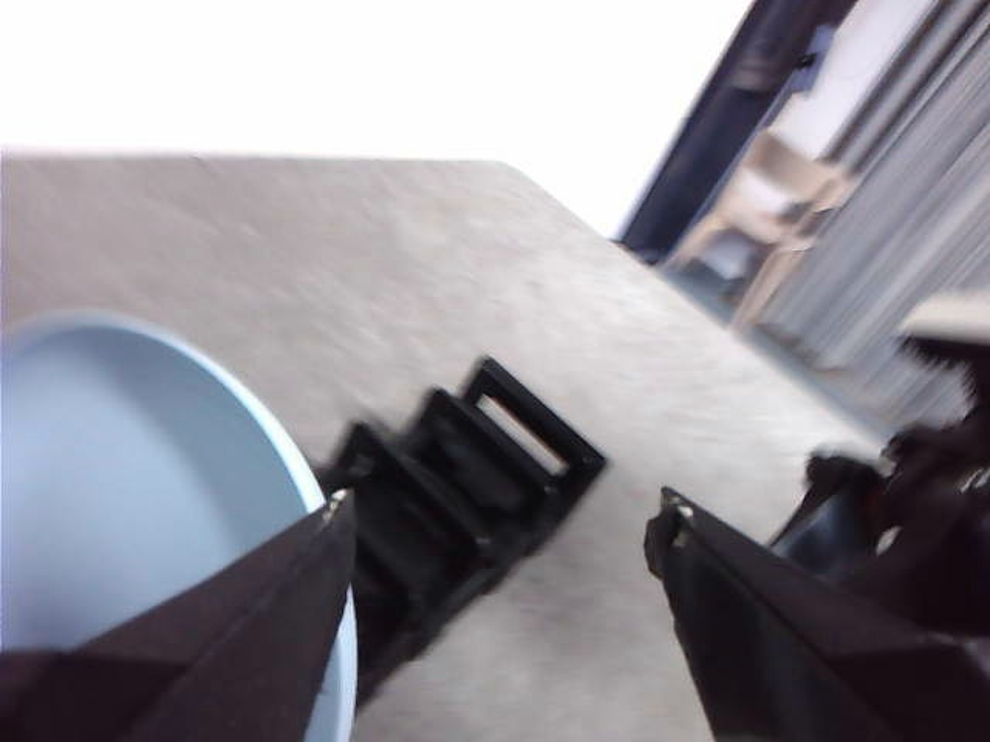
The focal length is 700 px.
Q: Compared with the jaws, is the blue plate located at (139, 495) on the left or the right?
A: left
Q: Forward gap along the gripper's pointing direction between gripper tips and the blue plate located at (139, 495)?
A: about 4.4 inches
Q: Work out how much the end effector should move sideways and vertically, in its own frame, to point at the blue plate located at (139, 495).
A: left 5.3 inches, down 2.4 inches
